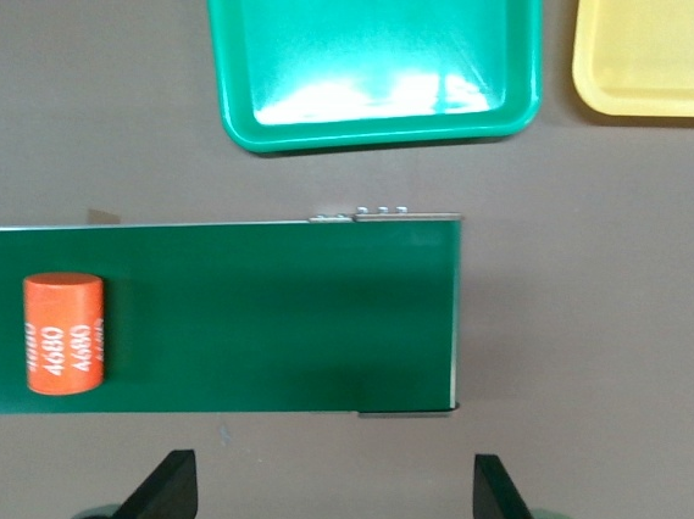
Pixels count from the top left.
[request] longest dimension the orange cylinder
No need to be exact.
[reply] 90mm
